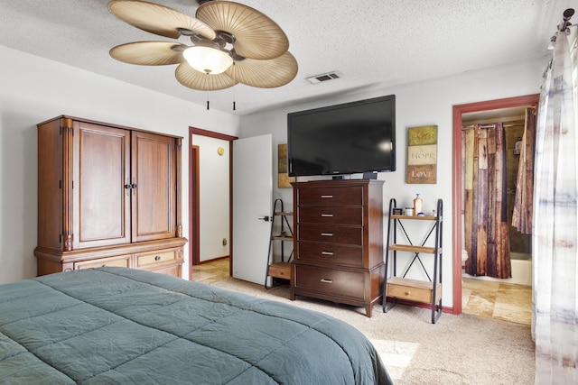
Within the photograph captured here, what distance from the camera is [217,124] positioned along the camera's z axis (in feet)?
14.9

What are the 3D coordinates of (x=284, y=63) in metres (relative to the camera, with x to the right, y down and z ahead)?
(-0.03, -0.81, 2.06)

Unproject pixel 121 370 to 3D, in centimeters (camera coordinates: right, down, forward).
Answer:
(-43, 45, 83)

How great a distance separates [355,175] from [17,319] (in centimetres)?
320

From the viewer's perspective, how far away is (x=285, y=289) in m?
4.18

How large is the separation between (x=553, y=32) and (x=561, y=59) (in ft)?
1.90

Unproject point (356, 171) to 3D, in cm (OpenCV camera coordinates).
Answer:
(71, -22, 345)

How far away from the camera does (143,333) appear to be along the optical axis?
105 cm

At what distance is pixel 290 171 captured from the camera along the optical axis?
397 centimetres

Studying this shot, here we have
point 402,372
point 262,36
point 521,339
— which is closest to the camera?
point 262,36

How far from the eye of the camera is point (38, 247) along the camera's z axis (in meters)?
2.76

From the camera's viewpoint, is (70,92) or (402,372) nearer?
(402,372)

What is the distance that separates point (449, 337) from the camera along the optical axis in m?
2.72

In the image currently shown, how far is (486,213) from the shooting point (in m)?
4.52

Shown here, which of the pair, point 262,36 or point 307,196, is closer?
point 262,36

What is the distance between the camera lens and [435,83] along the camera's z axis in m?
3.36

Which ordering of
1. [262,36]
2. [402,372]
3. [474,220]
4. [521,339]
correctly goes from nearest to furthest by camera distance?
[262,36] → [402,372] → [521,339] → [474,220]

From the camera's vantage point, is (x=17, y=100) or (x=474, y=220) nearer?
(x=17, y=100)

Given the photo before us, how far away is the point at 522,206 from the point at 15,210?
17.6ft

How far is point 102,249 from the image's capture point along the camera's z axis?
268cm

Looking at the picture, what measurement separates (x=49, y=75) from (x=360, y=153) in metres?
3.00

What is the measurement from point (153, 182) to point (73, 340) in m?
2.29

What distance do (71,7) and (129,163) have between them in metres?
1.25
